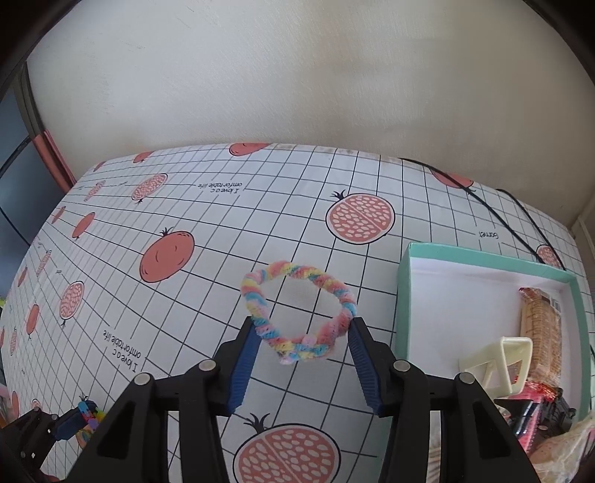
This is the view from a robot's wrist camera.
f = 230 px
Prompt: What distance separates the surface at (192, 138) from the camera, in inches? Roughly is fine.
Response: 17 in

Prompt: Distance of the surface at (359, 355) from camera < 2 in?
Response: no

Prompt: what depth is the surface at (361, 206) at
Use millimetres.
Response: 217 mm

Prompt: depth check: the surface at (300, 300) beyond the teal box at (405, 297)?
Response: yes

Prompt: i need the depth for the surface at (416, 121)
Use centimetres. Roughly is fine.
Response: 27 cm

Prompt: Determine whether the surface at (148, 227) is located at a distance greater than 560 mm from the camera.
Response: no

